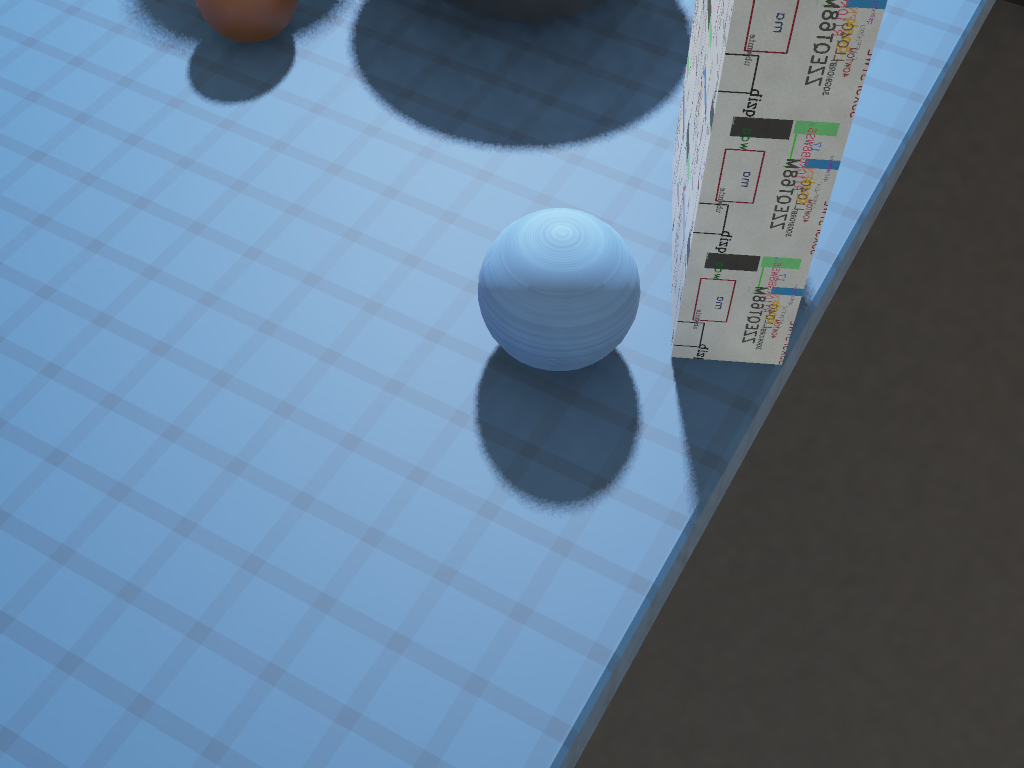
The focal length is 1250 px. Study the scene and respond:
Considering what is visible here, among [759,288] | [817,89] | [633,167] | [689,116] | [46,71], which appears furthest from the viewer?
[46,71]

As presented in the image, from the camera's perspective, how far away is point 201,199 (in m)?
0.469

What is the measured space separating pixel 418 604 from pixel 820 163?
17.2 centimetres

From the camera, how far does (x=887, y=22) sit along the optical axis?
54.0cm

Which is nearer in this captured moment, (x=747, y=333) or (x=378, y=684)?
(x=378, y=684)

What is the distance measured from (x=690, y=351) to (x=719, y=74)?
113 mm

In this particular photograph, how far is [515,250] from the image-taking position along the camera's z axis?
38.8 centimetres

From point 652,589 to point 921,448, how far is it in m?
0.929

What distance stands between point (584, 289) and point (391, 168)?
132 mm

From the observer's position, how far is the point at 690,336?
414 mm

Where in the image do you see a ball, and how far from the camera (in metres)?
(559, 289), 0.381 metres

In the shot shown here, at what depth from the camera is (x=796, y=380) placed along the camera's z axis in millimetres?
1277

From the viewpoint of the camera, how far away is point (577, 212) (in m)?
0.397

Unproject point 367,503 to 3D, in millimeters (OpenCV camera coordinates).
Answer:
(-45, 37, 387)

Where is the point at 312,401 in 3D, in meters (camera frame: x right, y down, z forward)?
(-0.066, 0.006, 0.411)

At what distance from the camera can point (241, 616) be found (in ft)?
1.192

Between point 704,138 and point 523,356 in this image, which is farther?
point 523,356

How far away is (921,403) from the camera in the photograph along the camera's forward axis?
1.261 meters
